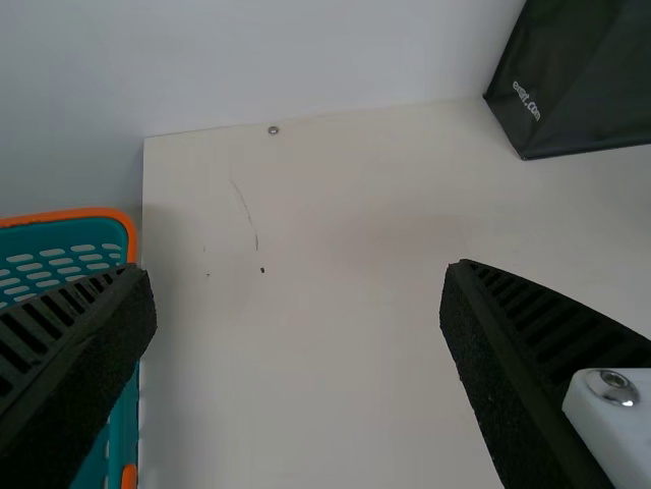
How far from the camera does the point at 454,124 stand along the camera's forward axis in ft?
1.791

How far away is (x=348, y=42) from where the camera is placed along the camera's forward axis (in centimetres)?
46.4

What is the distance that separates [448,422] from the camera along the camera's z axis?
1.164 feet

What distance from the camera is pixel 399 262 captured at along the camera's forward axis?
0.436 meters

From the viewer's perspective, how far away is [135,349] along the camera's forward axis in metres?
0.104

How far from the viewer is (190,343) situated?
0.384m

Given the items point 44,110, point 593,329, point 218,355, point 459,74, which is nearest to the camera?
point 593,329

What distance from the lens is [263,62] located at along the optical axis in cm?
46.4

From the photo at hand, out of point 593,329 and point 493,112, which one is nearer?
point 593,329

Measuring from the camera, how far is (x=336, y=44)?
464 millimetres

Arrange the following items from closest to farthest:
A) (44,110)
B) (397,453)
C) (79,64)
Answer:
(397,453), (79,64), (44,110)

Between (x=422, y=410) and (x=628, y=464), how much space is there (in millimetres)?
332

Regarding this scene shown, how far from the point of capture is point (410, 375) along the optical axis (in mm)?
375

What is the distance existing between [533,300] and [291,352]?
0.316 metres

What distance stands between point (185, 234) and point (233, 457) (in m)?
0.234

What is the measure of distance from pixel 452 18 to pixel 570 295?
344 millimetres

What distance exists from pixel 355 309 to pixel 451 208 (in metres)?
0.175

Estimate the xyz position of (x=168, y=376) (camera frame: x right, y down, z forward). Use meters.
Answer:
(-0.147, 0.129, 0.368)

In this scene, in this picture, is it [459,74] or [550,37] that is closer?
[550,37]

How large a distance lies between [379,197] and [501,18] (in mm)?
265

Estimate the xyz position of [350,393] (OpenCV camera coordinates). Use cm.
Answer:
(2.3, 14.3, 36.5)

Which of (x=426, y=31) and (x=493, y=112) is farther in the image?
(x=493, y=112)

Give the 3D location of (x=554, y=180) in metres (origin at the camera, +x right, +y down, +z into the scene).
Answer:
(0.292, -0.073, 0.502)
